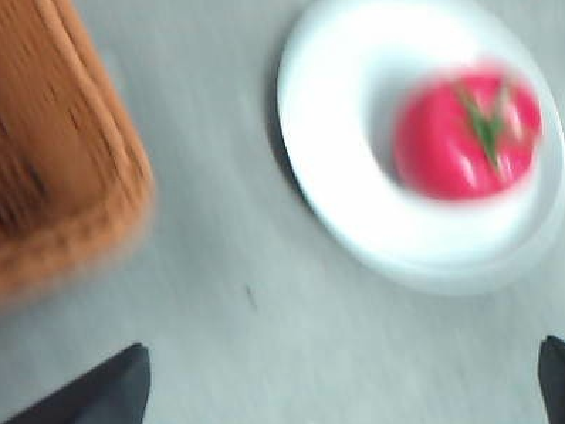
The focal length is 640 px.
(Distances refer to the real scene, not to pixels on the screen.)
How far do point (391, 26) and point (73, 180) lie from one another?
0.707ft

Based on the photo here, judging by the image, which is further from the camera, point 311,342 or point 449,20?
point 449,20

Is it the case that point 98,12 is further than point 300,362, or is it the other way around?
point 98,12

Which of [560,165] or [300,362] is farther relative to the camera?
[560,165]

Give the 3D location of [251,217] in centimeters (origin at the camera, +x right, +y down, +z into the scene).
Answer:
(-1.6, 0.3, 33.7)

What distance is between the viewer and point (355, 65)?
14.95 inches

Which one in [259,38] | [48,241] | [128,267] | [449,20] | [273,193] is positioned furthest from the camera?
[449,20]

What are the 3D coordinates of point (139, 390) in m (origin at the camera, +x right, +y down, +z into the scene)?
(-0.026, 0.033, 0.122)

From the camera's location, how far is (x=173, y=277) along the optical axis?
316 millimetres

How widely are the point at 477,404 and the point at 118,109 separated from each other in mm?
237

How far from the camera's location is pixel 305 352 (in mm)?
324

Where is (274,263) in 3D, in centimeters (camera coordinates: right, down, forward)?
(-0.4, 2.6, 33.3)

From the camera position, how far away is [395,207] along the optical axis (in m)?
0.36

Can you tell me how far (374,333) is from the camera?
0.34 m

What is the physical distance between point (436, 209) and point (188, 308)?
153mm

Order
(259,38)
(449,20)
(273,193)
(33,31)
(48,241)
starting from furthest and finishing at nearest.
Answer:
(449,20) > (259,38) > (273,193) > (33,31) > (48,241)

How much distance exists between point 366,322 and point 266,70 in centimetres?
15.1

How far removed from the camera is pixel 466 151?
32.7 cm

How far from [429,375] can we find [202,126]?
0.585 ft

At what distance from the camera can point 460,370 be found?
0.34 m

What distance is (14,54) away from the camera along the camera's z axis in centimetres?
28.9

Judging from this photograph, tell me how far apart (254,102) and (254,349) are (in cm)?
13.3

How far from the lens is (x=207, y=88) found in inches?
13.80
